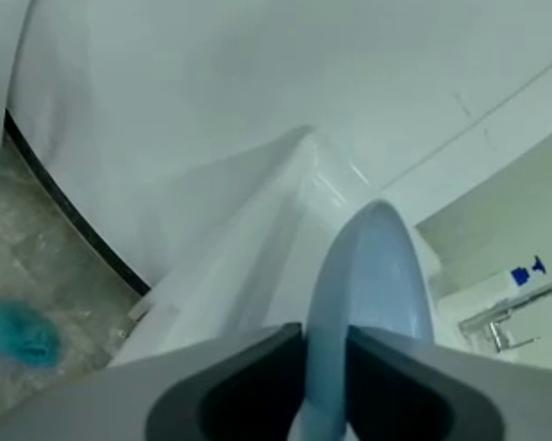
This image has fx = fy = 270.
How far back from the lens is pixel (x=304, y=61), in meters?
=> About 0.369 m
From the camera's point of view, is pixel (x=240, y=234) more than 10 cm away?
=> Yes
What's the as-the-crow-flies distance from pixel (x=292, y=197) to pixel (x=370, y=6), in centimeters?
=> About 30.0 cm
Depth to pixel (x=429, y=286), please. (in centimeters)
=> About 44.6 cm
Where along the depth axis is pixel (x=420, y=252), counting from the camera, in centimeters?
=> About 45.7 cm
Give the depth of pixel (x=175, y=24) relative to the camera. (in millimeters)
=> About 399 mm
